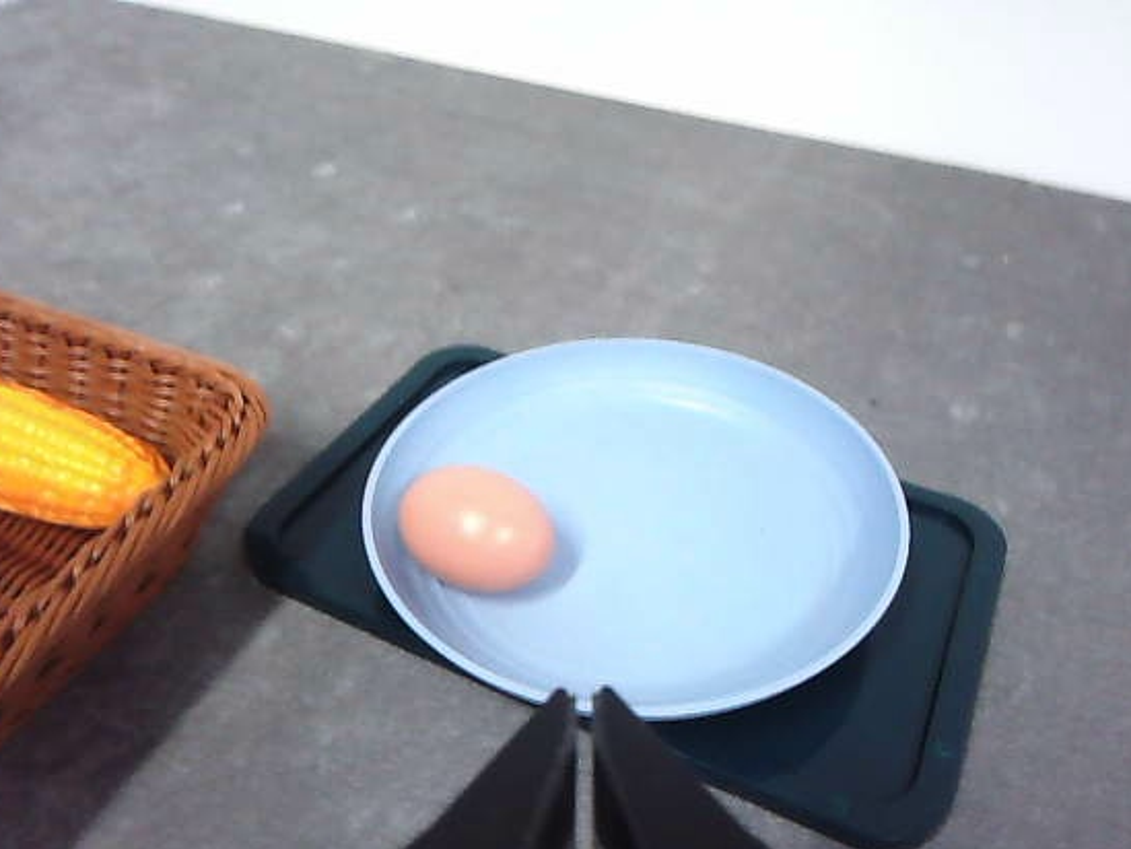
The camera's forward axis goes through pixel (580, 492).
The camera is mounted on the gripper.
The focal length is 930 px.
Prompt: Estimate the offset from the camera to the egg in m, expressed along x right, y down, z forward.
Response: (-0.036, 0.011, 0.314)

